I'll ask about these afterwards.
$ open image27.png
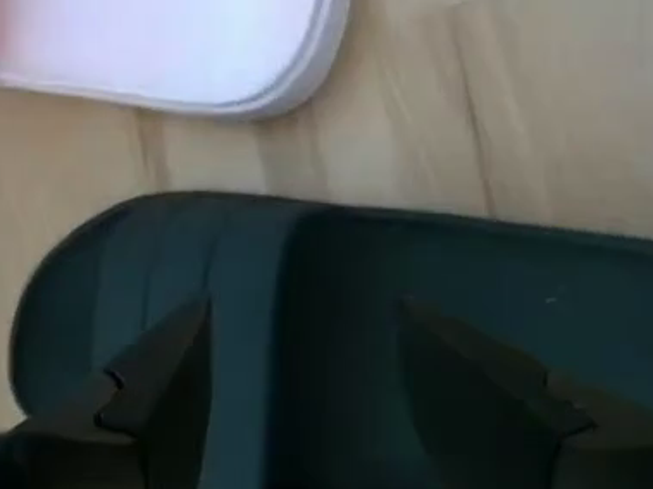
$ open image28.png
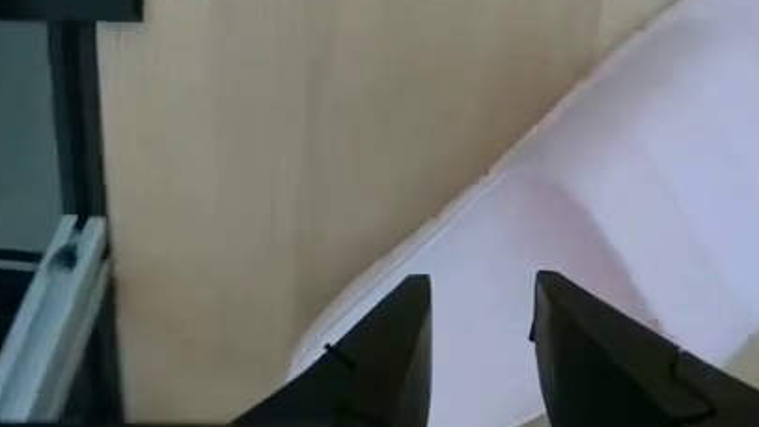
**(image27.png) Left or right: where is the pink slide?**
left

